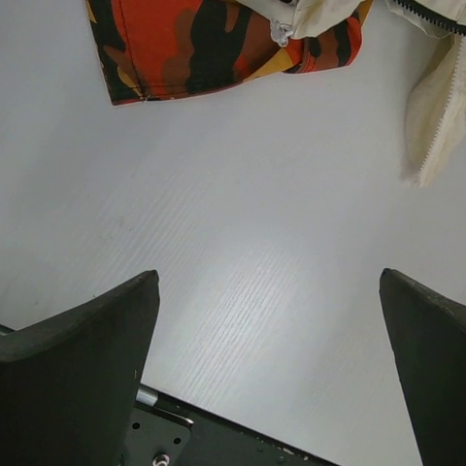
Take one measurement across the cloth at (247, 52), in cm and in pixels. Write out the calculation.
Actual size ≈ 20.9 cm
Opposite edges: (98, 52), (357, 52)
Size in pixels = 357 − 98 = 259 px
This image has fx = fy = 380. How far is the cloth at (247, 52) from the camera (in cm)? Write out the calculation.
Distance from the camera = focal length × actual size / size in pixels = 380 × 20.9 / 259 = 30.7 cm
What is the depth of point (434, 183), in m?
0.393
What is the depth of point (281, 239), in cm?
34.6
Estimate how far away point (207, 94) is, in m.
0.303
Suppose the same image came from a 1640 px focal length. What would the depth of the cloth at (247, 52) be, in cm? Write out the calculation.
Distance from the camera = focal length × actual size / size in pixels = 1640 × 20.9 / 259 = 132.3 cm
